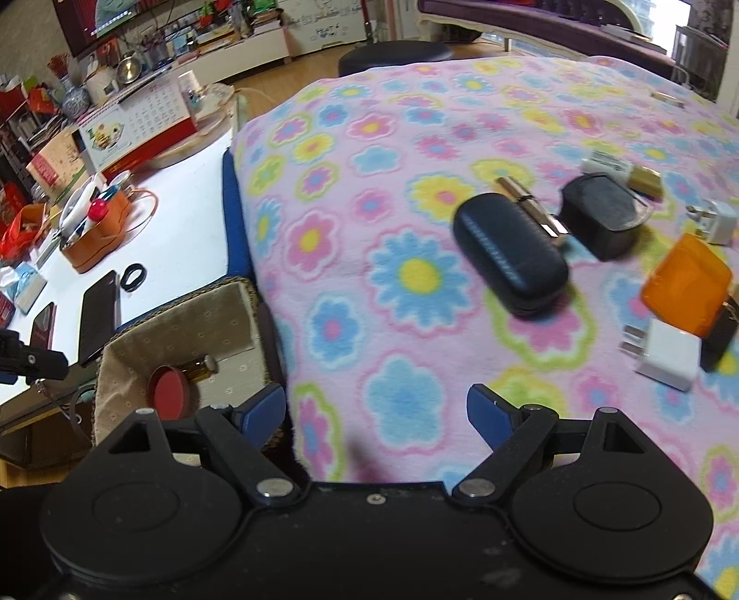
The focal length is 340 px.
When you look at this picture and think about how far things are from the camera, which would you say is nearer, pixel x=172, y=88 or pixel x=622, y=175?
pixel x=622, y=175
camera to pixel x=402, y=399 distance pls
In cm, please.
18.9
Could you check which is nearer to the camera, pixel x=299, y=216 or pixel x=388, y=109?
pixel x=299, y=216
